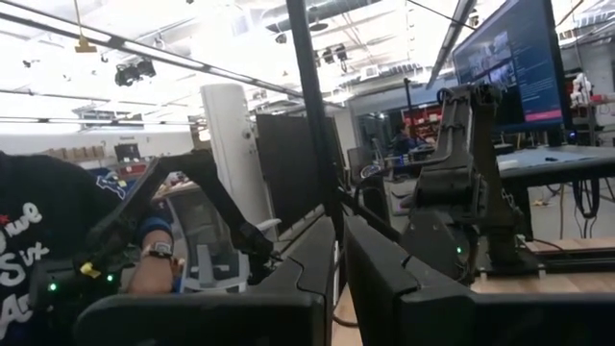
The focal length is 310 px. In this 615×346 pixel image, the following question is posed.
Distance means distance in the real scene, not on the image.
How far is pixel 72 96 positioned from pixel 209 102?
1.835 metres

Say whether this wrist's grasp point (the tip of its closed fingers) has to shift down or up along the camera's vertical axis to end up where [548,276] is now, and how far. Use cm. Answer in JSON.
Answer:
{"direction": "down", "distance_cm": 18.8}

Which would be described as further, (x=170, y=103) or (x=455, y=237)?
(x=170, y=103)

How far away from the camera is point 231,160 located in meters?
4.321

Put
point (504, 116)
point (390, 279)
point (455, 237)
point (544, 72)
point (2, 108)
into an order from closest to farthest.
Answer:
point (390, 279) < point (455, 237) < point (544, 72) < point (504, 116) < point (2, 108)

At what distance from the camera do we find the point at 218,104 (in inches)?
167.63

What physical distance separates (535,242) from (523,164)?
37.2 cm

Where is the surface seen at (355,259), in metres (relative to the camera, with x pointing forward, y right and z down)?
(0.093, 0.014, 0.025)

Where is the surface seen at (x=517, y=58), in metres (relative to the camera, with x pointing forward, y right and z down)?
(0.986, 0.667, -0.374)

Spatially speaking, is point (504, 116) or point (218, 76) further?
point (218, 76)

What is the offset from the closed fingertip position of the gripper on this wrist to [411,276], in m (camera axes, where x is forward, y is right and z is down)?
(-0.045, 0.011, 0.003)

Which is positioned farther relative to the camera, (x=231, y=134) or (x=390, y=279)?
(x=231, y=134)

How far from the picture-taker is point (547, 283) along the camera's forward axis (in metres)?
0.608

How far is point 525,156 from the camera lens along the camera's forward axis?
1.221 m

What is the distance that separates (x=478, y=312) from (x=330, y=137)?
2.378 feet

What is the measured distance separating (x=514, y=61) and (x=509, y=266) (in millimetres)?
707

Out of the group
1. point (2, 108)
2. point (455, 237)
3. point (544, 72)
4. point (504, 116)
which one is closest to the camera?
point (455, 237)

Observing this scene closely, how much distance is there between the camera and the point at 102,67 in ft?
12.902

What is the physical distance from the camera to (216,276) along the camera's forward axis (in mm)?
1910

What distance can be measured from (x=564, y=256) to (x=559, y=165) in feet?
1.430

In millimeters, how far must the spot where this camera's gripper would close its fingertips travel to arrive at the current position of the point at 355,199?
660

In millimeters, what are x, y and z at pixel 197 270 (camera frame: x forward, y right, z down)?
(1930, -690, 593)

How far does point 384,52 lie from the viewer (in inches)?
183.43

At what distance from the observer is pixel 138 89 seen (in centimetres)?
432.0

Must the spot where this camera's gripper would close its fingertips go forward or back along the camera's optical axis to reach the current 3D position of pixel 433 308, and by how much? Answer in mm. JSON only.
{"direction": "back", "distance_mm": 58}

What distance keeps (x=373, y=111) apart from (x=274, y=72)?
1642 millimetres

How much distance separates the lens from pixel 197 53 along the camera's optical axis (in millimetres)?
3804
